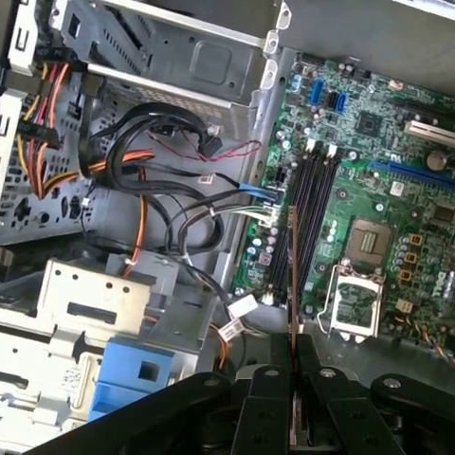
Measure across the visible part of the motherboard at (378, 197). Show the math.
True size ≈ 24.5 cm
Endpoints: (338, 330), (413, 85)
Size in the image = √((413 − 338)² + (330 − 85)²) = 256 px
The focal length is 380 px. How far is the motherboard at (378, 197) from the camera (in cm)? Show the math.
Depth = focal length × true size / size in the image = 380 × 24.5 / 256 = 36.4 cm
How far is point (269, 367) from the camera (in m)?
0.121
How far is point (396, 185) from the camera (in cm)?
36.6
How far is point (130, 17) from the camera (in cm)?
28.5
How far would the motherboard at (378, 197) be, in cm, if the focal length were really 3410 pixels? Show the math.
Depth = focal length × true size / size in the image = 3410 × 24.5 / 256 = 326.3 cm
